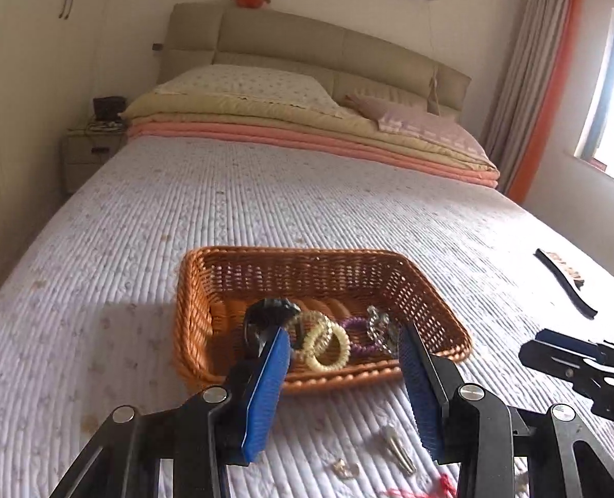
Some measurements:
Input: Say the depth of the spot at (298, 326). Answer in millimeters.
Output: I'd estimate 294 millimeters.
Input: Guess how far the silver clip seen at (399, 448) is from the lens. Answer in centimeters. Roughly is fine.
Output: Depth: 23 centimeters.
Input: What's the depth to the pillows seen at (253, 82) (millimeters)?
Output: The camera is 1082 millimeters from the pillows seen at (253, 82).
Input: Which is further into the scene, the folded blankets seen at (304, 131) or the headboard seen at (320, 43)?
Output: I think the headboard.
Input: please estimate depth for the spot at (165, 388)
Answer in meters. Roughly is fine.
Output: Looks like 0.25 meters.
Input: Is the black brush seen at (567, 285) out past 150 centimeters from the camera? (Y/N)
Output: N
